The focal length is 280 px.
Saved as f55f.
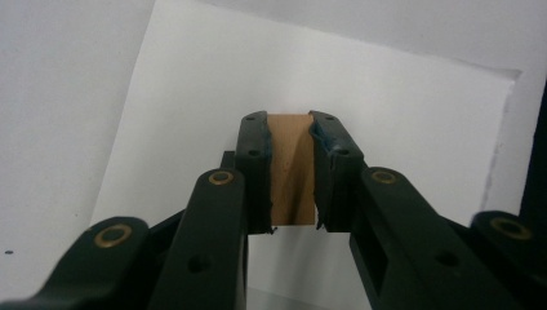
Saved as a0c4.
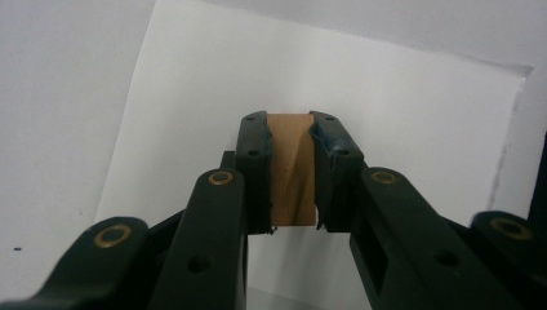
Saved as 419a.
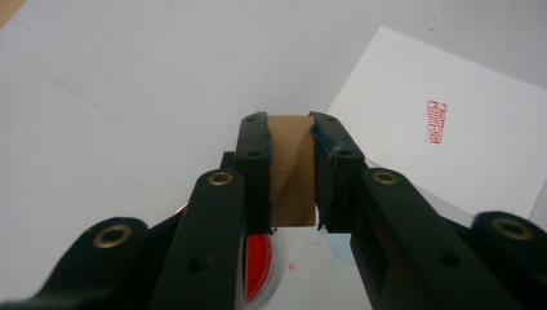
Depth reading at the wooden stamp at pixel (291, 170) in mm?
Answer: 102 mm
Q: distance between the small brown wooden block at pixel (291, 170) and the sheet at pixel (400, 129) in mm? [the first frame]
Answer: 48 mm
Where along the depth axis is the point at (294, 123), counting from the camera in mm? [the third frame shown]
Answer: 102 mm
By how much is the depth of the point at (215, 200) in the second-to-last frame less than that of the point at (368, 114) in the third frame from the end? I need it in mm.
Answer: 43 mm
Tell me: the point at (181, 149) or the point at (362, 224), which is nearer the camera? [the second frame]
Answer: The point at (362, 224)
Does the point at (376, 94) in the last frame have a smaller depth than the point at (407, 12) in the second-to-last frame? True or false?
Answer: False
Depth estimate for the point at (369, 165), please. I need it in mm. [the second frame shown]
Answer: 108 mm
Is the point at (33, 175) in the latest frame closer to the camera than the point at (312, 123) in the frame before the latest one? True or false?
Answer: False
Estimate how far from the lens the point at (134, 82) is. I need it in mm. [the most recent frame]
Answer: 246 mm
